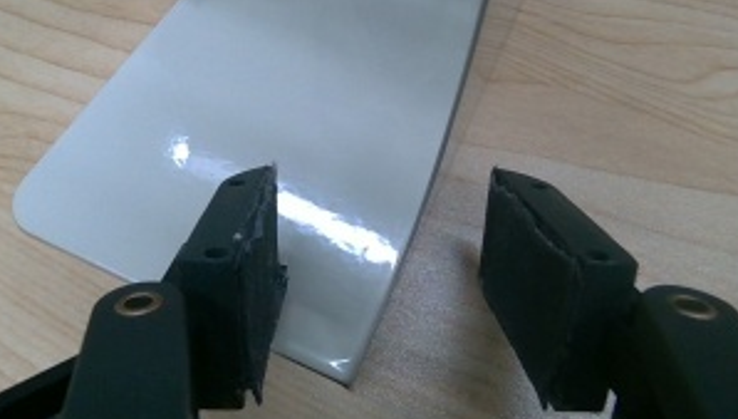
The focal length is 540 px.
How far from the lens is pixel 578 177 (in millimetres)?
125

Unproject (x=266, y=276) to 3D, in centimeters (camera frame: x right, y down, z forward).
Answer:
(-1.6, 1.0, 8.4)

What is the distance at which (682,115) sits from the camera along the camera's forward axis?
0.14m

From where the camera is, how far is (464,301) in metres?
0.11

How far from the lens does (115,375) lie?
2.13 inches

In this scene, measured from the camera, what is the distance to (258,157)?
0.407ft

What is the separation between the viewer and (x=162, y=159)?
12.3cm

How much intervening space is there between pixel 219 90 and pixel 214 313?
79 millimetres

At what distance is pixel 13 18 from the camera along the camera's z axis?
144 mm

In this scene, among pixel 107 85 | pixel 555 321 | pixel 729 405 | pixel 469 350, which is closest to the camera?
pixel 729 405

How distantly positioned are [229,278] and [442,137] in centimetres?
7.4

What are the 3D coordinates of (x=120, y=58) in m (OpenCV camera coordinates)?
(-0.066, -0.040, 0.138)

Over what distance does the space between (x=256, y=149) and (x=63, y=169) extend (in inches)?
1.78

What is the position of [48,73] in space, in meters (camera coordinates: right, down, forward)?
(-0.084, -0.036, 0.135)

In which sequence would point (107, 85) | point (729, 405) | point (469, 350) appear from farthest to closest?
point (107, 85) > point (469, 350) > point (729, 405)

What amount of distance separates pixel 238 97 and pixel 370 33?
0.04 m

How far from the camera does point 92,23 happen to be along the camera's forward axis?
0.14 m

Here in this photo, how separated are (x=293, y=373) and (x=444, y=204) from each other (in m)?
0.05

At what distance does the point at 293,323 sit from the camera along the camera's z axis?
10.6 cm

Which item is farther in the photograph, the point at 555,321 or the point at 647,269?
the point at 647,269

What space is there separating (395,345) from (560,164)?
2.28 inches

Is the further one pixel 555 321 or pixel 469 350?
pixel 469 350

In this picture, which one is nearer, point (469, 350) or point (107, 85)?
point (469, 350)
